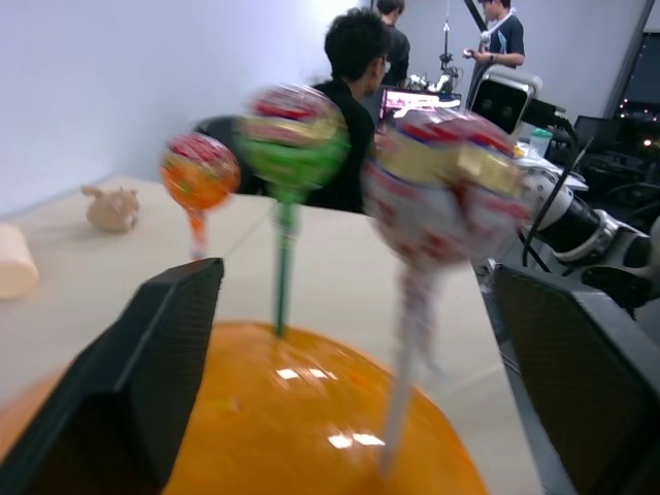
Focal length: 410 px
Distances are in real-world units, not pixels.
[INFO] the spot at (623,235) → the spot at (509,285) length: 0.41 m
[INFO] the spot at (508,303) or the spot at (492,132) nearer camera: the spot at (508,303)
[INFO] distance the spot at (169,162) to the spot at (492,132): 0.38 m
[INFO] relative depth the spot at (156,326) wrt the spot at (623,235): -0.35 m
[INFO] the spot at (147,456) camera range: 0.07 m
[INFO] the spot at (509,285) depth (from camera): 0.09 m
